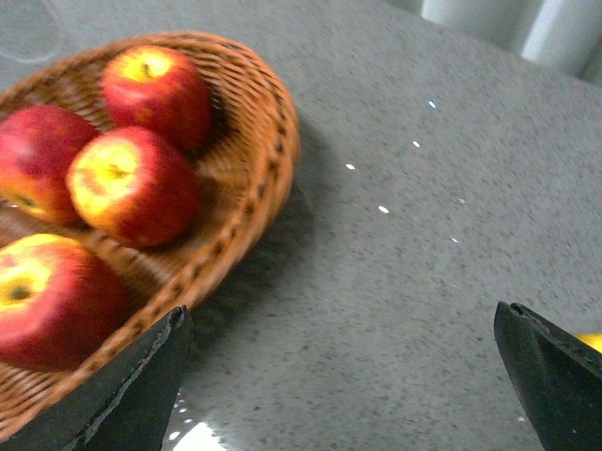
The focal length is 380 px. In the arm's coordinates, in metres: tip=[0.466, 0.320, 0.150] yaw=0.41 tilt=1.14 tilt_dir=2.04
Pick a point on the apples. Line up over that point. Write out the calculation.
Apples: at (133, 183)
Spot straight below the gripper: (343, 402)
Error right in the picture ≈ -0.112 m
Error up in the picture ≈ 0.103 m
Picture right, in the arm's axes = (cos(yaw), sin(yaw)) = (cos(0.41), sin(0.41)) = (0.917, 0.399)
Picture up, in the arm's axes = (-sin(yaw), cos(yaw)) = (-0.399, 0.917)
Move = error right · picture right + error up · picture up = -0.112 · (0.917, 0.399) + 0.103 · (-0.399, 0.917) = (-0.144, 0.050) m
New position = tip + move = (0.466, 0.320) + (-0.144, 0.050) = (0.322, 0.370) m
Distance to move = √((-0.144)² + 0.050²) = 0.152 m
Lined up to begin with (within 0.02 m)? 0.152 ≥ 0.02, so no
